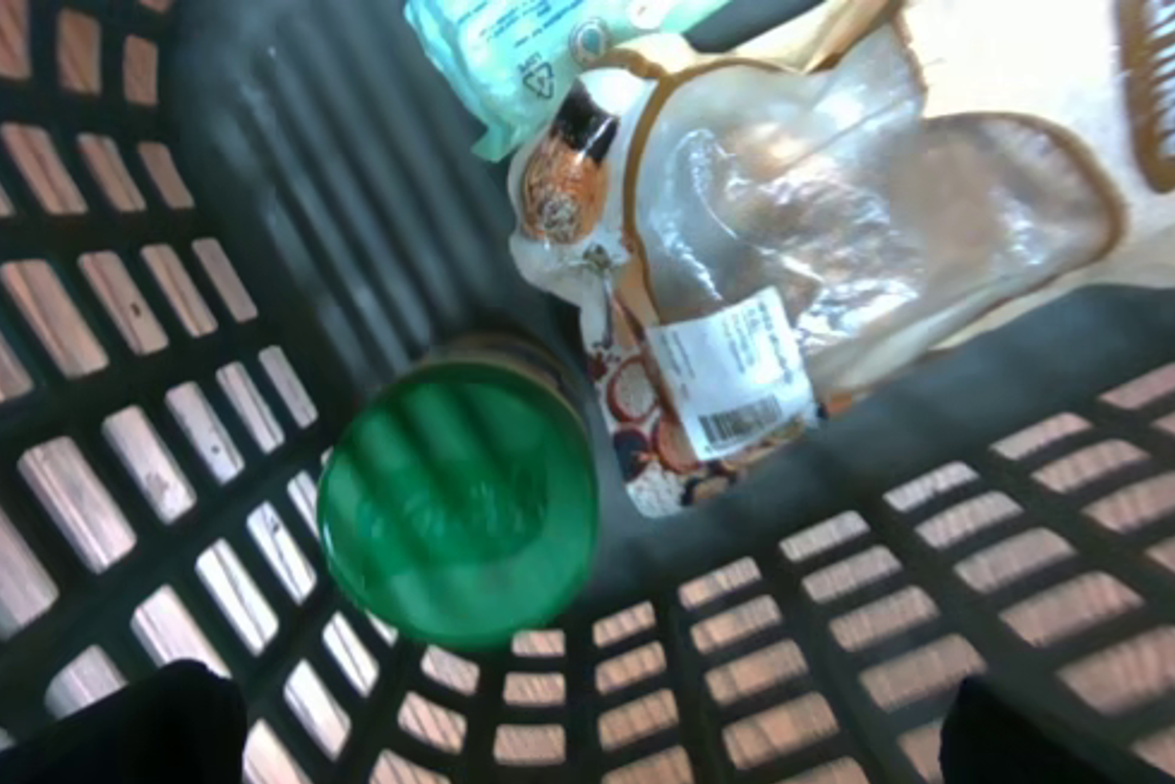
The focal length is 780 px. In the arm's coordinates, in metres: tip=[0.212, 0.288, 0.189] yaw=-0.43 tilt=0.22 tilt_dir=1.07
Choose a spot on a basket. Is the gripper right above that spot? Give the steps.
Basket: at (164, 207)
Going straight down, the gripper lands at: (578, 493)
Offset right in the picture ≈ -0.111 m
Offset up in the picture ≈ 0.065 m
Picture right, in the arm's axes = (cos(yaw), sin(yaw)) = (cos(-0.43), sin(-0.43)) = (0.909, -0.417)
Picture up, in the arm's axes = (-sin(yaw), cos(yaw)) = (0.417, 0.909)
Move = offset right × picture right + offset up × picture up = -0.111 × (0.909, -0.417) + 0.065 × (0.417, 0.909) = (-0.074, 0.105) m
New position = tip + move = (0.212, 0.288) + (-0.074, 0.105) = (0.138, 0.393) m
Length of the move = √((-0.074)² + 0.105²) = 0.128 m
Lined up (within 0.02 m)? 0.128 ≥ 0.02, so no
